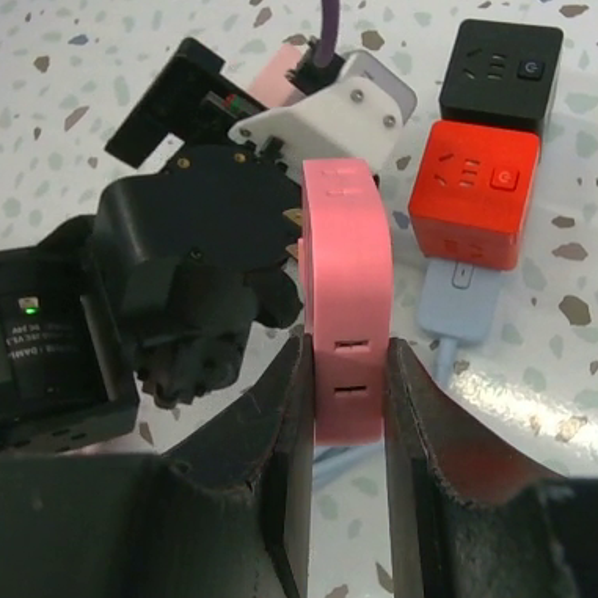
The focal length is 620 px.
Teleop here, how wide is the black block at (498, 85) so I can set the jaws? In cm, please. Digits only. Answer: 6
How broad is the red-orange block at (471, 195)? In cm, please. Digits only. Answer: 6
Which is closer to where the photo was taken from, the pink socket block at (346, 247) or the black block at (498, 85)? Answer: pink socket block
